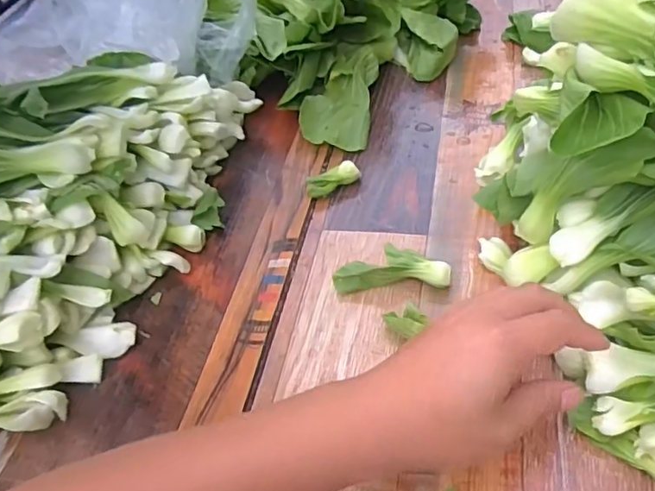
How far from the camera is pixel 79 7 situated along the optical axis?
62.0 centimetres

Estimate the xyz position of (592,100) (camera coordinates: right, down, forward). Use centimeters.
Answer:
(17.9, -9.8, 36.2)

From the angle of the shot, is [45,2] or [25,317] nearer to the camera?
[25,317]

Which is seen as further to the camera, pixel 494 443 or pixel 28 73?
pixel 28 73

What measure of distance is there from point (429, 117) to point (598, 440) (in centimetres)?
37.6

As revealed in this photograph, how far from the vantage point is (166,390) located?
430mm

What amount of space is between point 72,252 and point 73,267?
13mm

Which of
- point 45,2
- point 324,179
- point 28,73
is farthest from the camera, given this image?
point 28,73

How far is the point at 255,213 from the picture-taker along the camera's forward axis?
1.788 ft

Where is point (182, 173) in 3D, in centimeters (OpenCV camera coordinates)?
(-13.3, -6.8, 53.4)

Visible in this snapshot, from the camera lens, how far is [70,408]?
17.10 inches

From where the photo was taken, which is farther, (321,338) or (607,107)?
(321,338)

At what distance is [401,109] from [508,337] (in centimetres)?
38.6

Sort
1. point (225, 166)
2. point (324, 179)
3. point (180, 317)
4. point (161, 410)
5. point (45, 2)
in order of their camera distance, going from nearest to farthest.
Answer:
1. point (161, 410)
2. point (180, 317)
3. point (324, 179)
4. point (225, 166)
5. point (45, 2)

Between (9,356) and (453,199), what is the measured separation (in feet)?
1.234

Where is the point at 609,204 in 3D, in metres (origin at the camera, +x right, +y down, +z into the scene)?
(0.195, -0.029, 0.373)

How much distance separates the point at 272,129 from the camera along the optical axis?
2.084ft

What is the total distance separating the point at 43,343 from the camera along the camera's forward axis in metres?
0.438

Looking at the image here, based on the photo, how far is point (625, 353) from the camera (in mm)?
347

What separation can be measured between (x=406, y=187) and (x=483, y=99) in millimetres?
166

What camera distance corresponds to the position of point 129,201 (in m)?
0.528

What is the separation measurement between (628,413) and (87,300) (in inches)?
15.38

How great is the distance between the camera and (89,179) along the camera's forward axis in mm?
491
